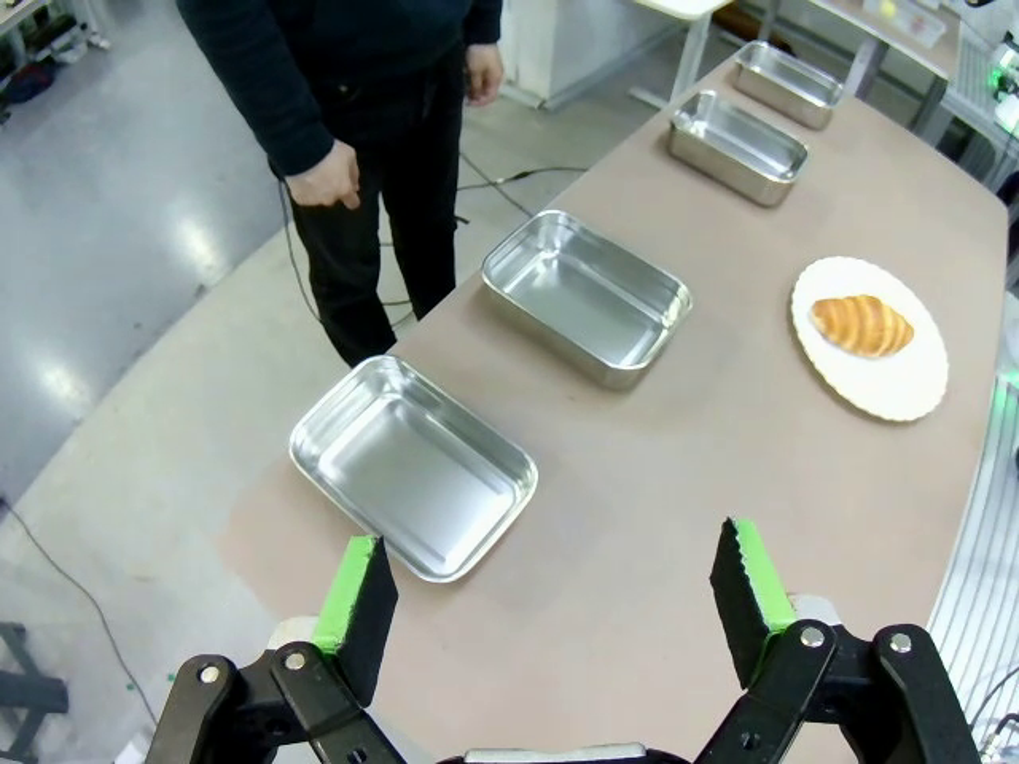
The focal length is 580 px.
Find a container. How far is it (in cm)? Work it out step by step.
Position in the image: (405, 460)
Edge pixels: (360, 524), (462, 408)
Size in pixels = √((462 − 360)² + (524 − 408)²) = 154 px
Actual size ≈ 12.9 cm
Distance from the camera = focal length × actual size / size in pixels = 580 × 12.9 / 154 = 48.6 cm
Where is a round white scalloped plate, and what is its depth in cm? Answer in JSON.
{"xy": [897, 389], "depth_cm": 54.4}
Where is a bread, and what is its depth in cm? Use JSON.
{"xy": [862, 325], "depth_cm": 55.3}
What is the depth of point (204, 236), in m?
1.816
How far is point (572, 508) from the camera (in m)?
0.488
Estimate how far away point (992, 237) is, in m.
0.706
